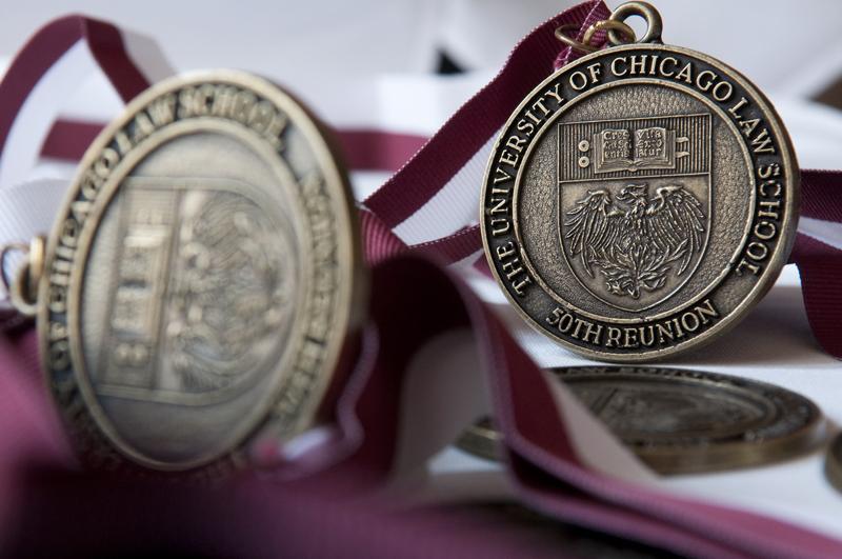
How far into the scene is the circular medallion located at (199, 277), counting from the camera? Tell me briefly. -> Close to 27.0 cm.
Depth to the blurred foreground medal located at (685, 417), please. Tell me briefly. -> Estimated at 29.7 cm.
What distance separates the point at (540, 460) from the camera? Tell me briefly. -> Approximately 25.8 cm.
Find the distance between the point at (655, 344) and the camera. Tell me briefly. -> I'd say 35.1 cm.
